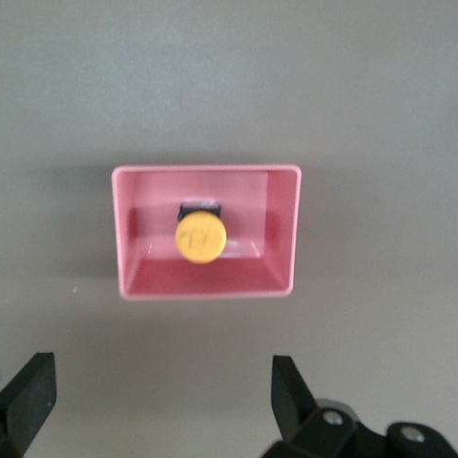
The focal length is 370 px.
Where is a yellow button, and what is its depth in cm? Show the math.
Position in the image: (199, 239)
Opposite edges: (200, 211), (200, 263)
Span in the image = 263 - 211 = 52 px
True span ≈ 4.0 cm
Distance = focal length * true span / span in the image = 370 * 4.0 / 52 = 28.5 cm
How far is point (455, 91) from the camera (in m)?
0.340
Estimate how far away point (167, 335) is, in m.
0.393
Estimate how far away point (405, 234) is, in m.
0.376
